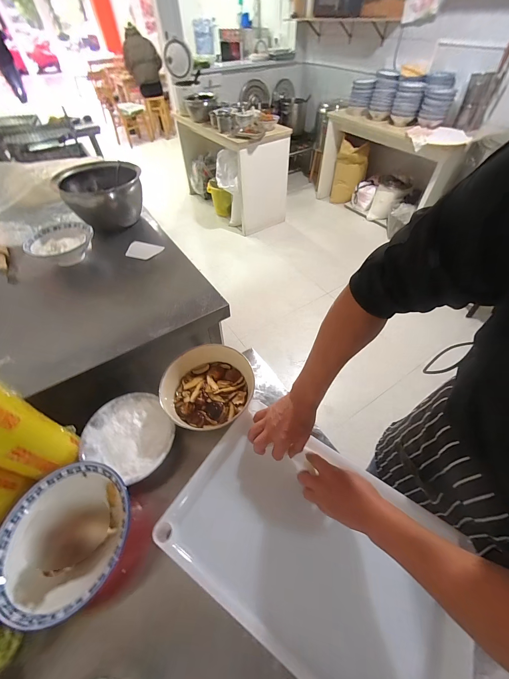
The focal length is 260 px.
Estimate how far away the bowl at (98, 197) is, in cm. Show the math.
Opposite edges: (58, 193), (142, 193)
Real size ~ 30.3 cm
Size in the image = 142 - 58 = 84 px
Distance = focal length * real size / size in the image = 260 * 30.3 / 84 = 93.8 cm
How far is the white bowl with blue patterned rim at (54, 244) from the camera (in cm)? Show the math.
Opposite edges: (22, 245), (91, 243)
Real size ~ 22.0 cm
Size in the image = sqrt((91 - 22)**2 + (245 - 243)**2) = 69 px
Distance = focal length * real size / size in the image = 260 * 22.0 / 69 = 82.9 cm
